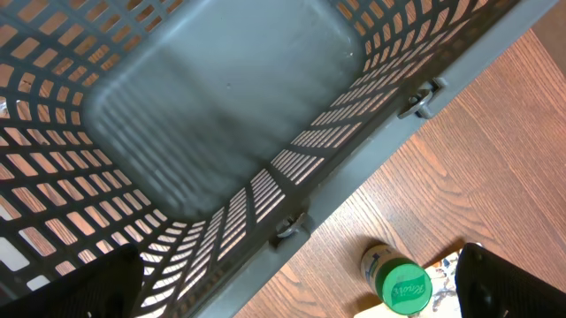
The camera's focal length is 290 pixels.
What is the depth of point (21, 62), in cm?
26.1
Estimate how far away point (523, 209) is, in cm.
45.9
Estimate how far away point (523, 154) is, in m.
0.460
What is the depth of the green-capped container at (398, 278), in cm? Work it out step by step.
Physical size: about 6.1 cm
Edges: (379, 296), (413, 261)
Apparent size = sqrt((413 - 379)^2 + (296 - 261)^2) = 49 px
Distance from the camera = focal length * physical size / apparent size = 290 * 6.1 / 49 = 36.1 cm
